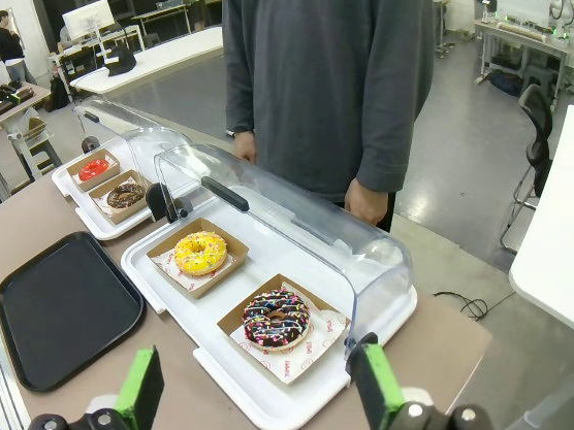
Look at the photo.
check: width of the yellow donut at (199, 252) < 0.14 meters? Yes
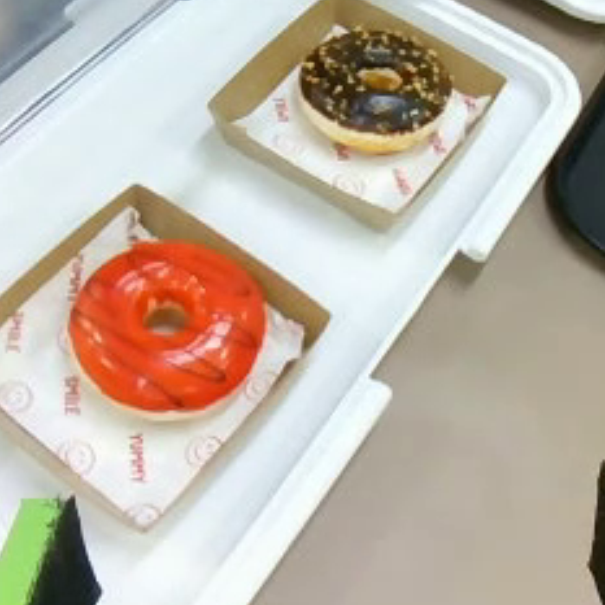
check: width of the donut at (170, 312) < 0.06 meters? No
